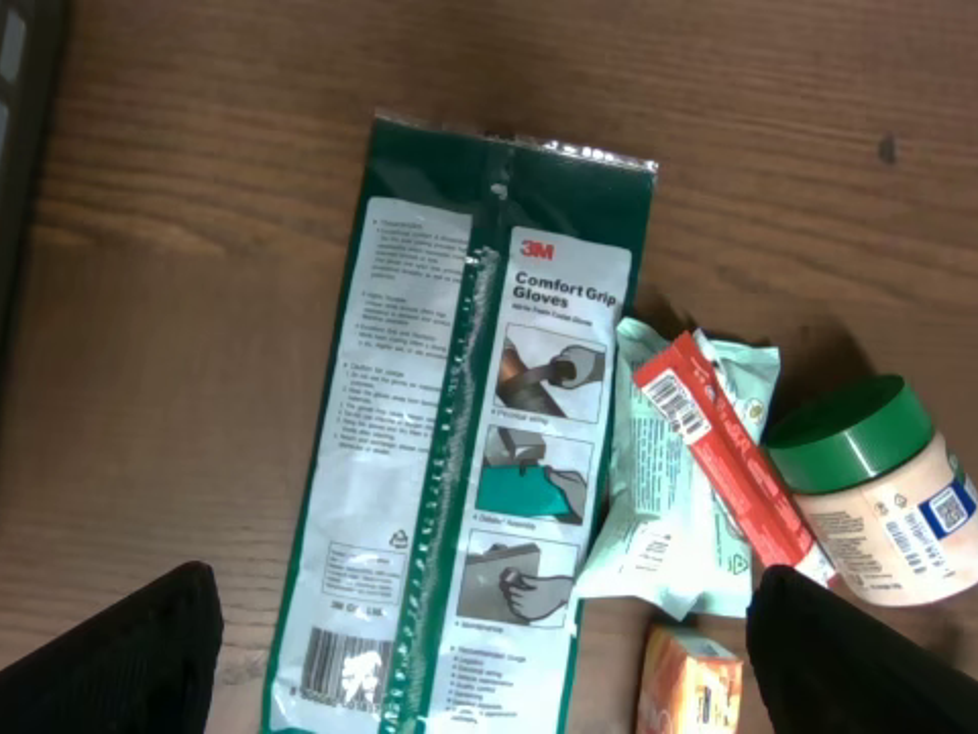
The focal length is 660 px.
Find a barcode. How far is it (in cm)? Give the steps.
Pixel: (345, 661)
Opposite edges: (303, 663), (384, 677)
Apparent span = √((384 − 303)² + (677 − 663)²) = 82 px
Real span ≈ 3.5 cm
Depth = focal length × real span / apparent span = 660 × 3.5 / 82 = 28.2 cm
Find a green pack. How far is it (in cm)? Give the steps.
Pixel: (426, 633)
Opposite edges: (321, 421), (606, 469)
Apparent span = √((606 − 321)² + (469 − 421)²) = 289 px
Real span ≈ 13.3 cm
Depth = focal length × real span / apparent span = 660 × 13.3 / 289 = 30.4 cm
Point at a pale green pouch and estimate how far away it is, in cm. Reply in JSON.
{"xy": [671, 551], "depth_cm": 28.8}
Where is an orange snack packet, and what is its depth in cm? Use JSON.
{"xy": [689, 700], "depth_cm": 26.4}
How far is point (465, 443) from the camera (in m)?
0.30
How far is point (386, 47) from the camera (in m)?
0.33
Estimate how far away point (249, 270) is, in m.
0.31
